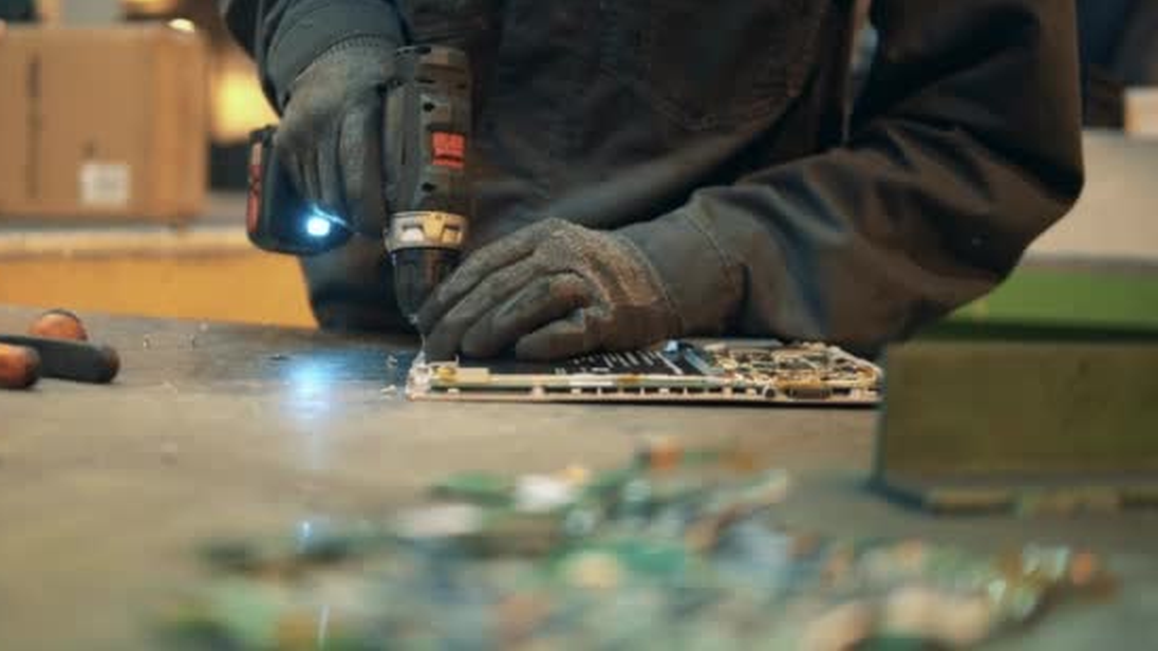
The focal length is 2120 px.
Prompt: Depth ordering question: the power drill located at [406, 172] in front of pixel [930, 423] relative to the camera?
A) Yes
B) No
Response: B

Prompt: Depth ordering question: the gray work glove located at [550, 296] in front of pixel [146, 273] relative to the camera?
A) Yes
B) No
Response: A

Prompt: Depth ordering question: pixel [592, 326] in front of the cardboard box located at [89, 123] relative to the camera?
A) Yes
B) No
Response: A

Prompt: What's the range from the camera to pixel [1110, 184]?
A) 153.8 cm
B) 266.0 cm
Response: B

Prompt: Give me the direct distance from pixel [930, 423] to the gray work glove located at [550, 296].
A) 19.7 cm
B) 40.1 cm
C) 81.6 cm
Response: B

